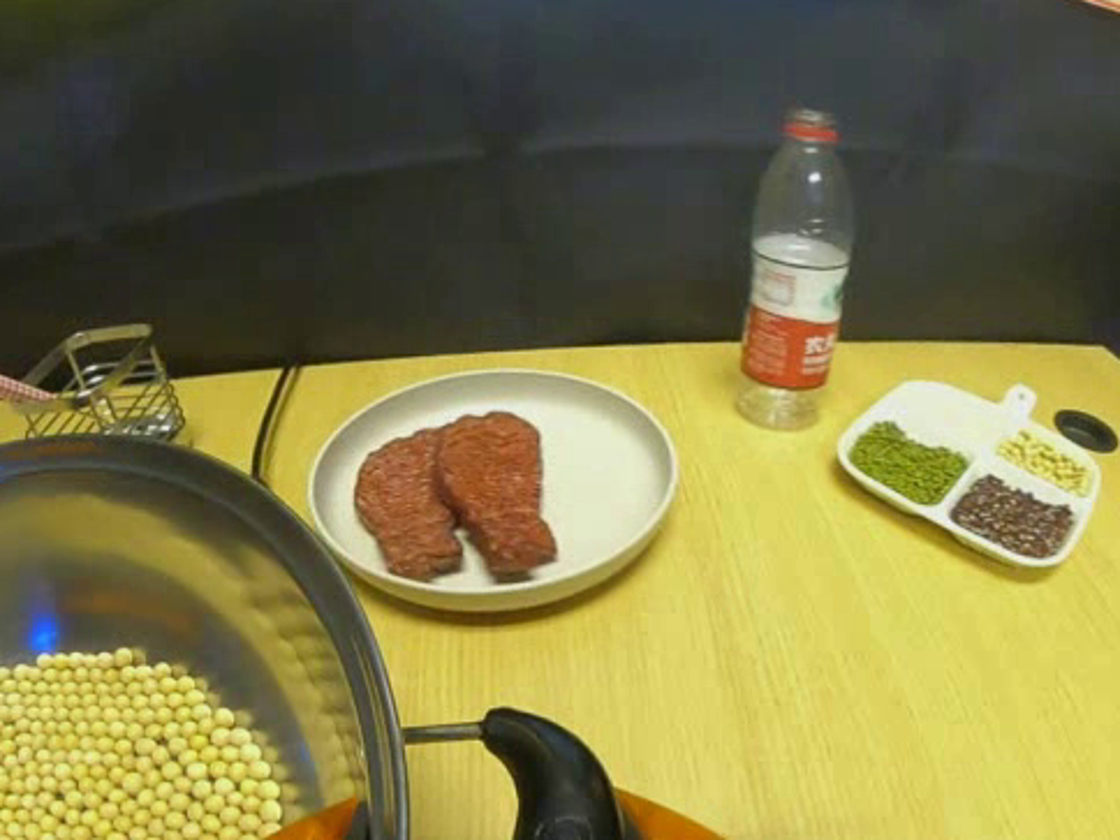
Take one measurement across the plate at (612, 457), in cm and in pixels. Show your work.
Physical size ~ 20.5 cm
Edges: (308, 490), (674, 490)
Apparent size = 674 - 308 = 366 px
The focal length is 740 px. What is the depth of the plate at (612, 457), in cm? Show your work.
Depth = focal length * physical size / apparent size = 740 * 20.5 / 366 = 41.4 cm
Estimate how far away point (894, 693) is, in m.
0.286
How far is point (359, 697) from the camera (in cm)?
14.2
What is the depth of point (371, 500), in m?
0.405
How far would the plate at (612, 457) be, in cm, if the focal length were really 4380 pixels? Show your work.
Depth = focal length * physical size / apparent size = 4380 * 20.5 / 366 = 245.3 cm
